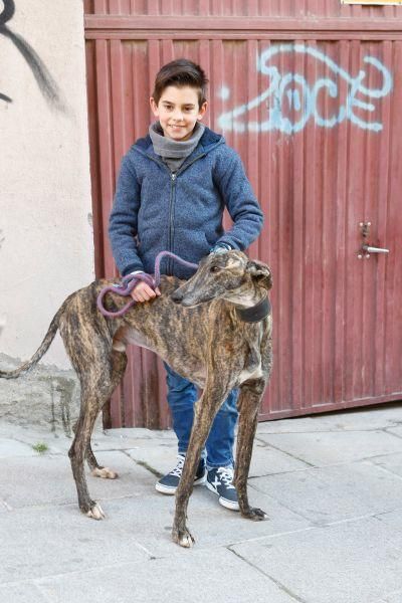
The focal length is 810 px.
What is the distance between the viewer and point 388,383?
645cm

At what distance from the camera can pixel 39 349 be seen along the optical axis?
13.9 ft

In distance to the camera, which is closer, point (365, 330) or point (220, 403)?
point (220, 403)

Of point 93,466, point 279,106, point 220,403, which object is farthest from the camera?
point 279,106

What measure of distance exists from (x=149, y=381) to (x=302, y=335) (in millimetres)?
1229

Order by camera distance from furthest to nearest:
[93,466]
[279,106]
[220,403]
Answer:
[279,106]
[93,466]
[220,403]

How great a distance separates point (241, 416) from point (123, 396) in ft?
5.29

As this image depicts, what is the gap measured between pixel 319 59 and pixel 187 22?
40.4 inches

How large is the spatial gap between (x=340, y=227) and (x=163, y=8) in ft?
6.59

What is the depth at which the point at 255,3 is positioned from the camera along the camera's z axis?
5.50 metres

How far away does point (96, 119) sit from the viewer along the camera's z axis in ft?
17.3

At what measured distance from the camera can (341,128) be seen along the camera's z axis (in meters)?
5.91

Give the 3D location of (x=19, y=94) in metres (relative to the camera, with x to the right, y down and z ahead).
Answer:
(-1.10, -1.25, 4.94)

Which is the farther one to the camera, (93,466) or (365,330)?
(365,330)

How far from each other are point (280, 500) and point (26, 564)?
1502mm

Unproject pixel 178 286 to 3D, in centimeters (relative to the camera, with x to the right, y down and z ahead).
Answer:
(-11, -7, 403)

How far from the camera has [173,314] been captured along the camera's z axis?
402cm

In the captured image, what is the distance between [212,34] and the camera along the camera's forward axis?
17.7 feet

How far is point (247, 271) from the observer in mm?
3635

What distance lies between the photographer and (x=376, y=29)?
5.86 metres

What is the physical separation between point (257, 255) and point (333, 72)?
1.41m

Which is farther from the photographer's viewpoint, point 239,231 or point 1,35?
point 1,35

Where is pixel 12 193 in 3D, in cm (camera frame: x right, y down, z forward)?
(-116, -67, 501)
